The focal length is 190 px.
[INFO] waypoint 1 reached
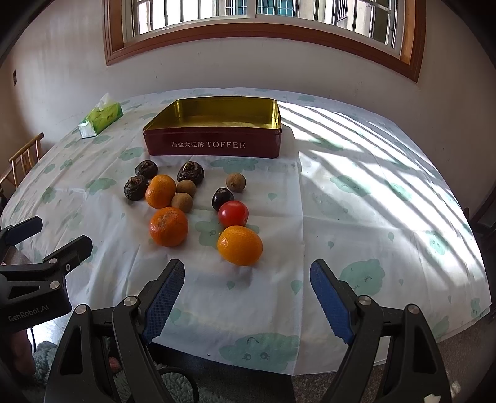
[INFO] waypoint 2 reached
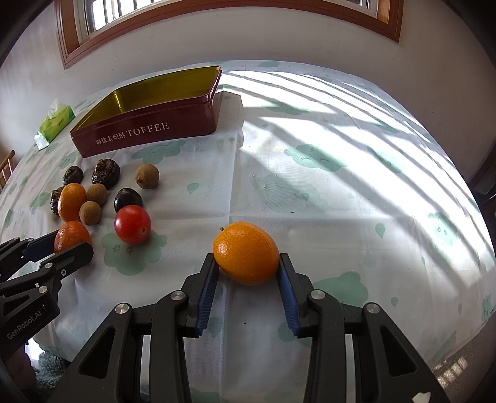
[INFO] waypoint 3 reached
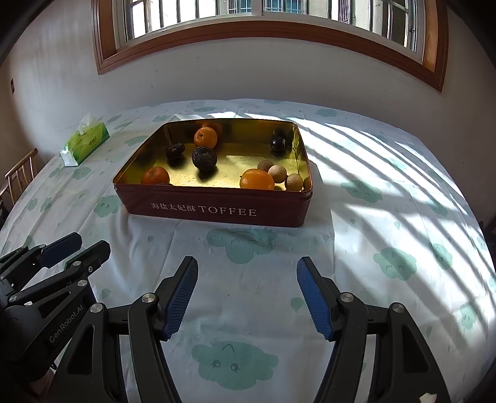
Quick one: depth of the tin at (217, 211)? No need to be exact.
20 cm

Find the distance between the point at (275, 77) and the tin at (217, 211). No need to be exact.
59 cm

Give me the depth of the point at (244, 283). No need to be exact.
17 cm

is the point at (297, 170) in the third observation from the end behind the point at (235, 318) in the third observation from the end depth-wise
yes

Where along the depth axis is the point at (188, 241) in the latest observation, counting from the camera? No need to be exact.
20 cm

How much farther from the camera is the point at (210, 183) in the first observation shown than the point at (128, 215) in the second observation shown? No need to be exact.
13 cm

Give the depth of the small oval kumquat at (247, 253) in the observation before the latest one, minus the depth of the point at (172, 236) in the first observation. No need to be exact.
-7 cm

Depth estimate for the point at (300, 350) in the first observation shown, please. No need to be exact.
13 cm

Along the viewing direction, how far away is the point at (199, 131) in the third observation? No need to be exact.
29 cm

